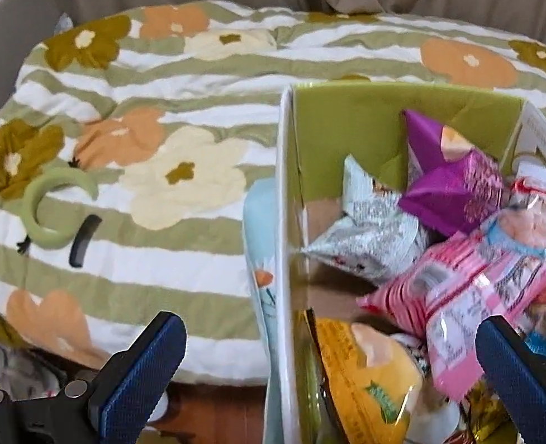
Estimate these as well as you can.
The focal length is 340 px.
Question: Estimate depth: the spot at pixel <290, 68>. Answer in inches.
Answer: 32 in or so.

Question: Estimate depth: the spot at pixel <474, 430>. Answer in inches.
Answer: 7 in or so.

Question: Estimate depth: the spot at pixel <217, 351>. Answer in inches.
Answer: 21 in or so.

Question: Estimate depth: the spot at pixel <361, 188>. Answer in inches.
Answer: 11 in or so.

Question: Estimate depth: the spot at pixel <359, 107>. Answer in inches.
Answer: 12 in or so.

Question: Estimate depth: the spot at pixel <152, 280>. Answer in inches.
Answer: 23 in or so.

